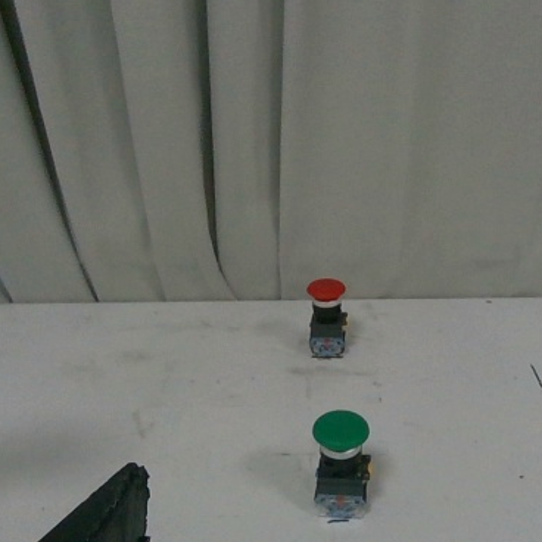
vertical end effector jog to the green button @ [339, 467] in wrist frame	Down by 20.8 cm
TCP approach offset of the green button @ [339, 467]	22.4 cm
